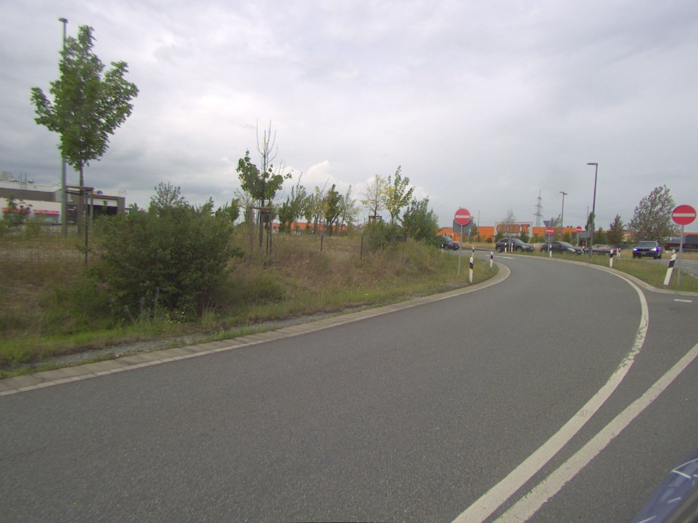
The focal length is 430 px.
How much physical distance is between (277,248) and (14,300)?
8.38 m

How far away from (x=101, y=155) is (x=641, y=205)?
3081 inches

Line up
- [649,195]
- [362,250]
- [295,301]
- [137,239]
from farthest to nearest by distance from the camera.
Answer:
[649,195] → [362,250] → [295,301] → [137,239]

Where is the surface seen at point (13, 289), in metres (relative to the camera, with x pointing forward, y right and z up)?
(8.69, -6.86, -0.56)

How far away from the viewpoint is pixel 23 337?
6.61 metres

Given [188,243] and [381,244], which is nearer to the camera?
[188,243]

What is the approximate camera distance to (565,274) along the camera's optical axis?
2086 cm

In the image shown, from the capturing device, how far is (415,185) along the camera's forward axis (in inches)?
1464

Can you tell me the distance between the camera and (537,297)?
13267 mm

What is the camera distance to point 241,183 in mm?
15901

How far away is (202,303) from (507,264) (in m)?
23.0

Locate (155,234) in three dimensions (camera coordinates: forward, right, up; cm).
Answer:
(919, -416, 56)

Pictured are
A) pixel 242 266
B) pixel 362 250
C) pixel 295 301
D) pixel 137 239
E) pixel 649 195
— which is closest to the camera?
pixel 137 239

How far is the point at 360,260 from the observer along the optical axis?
19.2 m

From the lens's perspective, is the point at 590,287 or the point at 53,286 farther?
the point at 590,287

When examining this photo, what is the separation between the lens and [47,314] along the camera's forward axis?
8.27m

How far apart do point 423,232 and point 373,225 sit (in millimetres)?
14595

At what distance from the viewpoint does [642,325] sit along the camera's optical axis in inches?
345

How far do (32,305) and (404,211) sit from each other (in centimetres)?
3137

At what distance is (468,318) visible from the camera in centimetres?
960

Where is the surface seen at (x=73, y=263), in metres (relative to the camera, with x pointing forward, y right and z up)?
(10.38, -6.72, -0.04)

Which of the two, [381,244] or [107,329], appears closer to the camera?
[107,329]

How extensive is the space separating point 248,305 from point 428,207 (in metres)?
28.1
